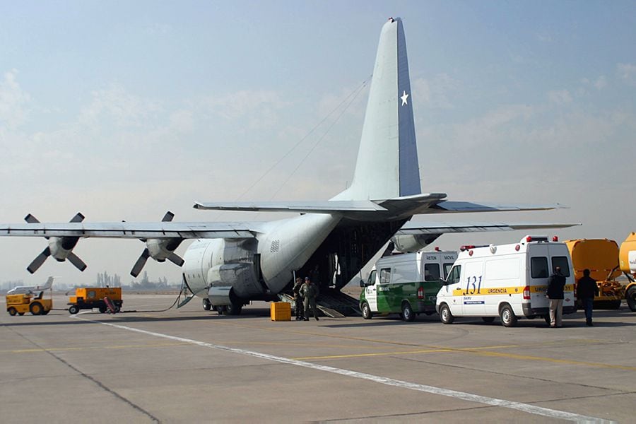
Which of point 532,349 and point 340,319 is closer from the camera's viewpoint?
point 532,349

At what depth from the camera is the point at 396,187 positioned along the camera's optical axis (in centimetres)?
2086

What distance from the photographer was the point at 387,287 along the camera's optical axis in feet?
75.3

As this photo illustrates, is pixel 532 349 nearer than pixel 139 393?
No

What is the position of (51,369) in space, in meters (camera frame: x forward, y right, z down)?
(11.46, -4.52, 2.67)

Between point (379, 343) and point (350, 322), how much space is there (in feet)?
25.9

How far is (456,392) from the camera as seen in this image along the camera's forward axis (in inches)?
321

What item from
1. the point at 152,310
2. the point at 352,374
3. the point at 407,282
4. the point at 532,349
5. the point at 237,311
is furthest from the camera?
the point at 152,310

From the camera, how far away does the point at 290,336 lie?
17.4 m

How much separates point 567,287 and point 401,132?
22.5ft

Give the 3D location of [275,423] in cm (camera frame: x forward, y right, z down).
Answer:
(675, -42, 211)

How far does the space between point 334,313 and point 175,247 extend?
8601 mm

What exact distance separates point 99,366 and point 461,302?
1113 cm

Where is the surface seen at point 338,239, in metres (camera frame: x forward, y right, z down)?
(25.59, 0.76, 1.06)

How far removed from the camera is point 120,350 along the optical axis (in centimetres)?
1460

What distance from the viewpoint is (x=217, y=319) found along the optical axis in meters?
26.7

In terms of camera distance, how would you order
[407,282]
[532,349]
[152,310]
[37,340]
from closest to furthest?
[532,349]
[37,340]
[407,282]
[152,310]

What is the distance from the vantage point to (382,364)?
1105 centimetres

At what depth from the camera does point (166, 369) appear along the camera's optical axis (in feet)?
36.2

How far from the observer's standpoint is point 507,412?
22.8ft

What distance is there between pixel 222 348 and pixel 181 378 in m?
4.54

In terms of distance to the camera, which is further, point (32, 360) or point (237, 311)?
point (237, 311)

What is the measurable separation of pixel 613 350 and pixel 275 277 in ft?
53.8
